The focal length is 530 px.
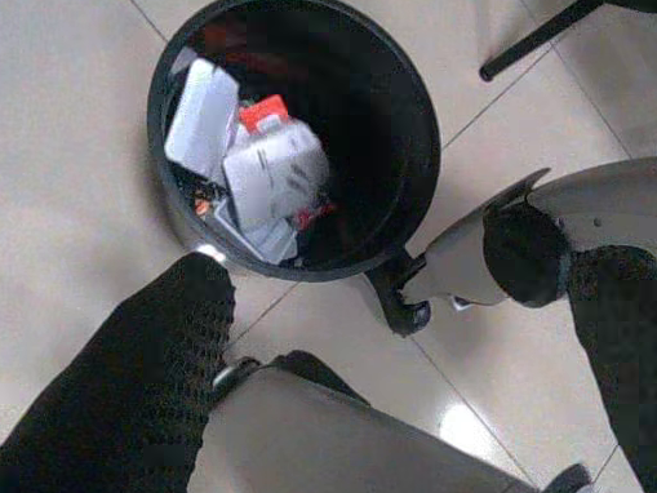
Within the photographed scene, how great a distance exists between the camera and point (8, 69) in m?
0.59

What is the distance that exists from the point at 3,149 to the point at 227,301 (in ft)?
1.96

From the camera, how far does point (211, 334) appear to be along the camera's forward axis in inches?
3.41

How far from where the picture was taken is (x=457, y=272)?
516 millimetres

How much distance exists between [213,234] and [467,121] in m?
0.52

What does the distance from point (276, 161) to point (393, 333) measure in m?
0.29

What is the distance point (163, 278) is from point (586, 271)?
2.97 inches

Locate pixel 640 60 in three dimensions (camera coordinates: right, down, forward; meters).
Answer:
(0.591, -0.353, 0.958)

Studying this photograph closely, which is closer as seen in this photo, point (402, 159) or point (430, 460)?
point (430, 460)

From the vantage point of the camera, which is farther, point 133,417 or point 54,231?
point 54,231

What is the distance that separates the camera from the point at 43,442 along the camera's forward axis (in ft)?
0.20

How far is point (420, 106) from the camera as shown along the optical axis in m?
0.49

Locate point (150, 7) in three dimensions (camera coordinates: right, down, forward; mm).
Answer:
(-219, -295, 653)

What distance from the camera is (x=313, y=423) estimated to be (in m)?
0.22

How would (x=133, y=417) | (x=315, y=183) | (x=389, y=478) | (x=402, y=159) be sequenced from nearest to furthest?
(x=133, y=417)
(x=389, y=478)
(x=402, y=159)
(x=315, y=183)

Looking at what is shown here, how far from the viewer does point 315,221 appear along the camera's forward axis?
0.65 meters

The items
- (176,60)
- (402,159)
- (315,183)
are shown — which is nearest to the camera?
(176,60)

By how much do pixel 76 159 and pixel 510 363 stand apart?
25.51 inches

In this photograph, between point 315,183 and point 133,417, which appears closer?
point 133,417

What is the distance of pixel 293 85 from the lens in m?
0.60

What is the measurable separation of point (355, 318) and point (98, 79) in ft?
1.40

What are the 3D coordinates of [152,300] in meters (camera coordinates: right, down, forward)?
(-0.027, 0.008, 0.082)

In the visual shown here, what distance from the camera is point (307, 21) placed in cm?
48.9
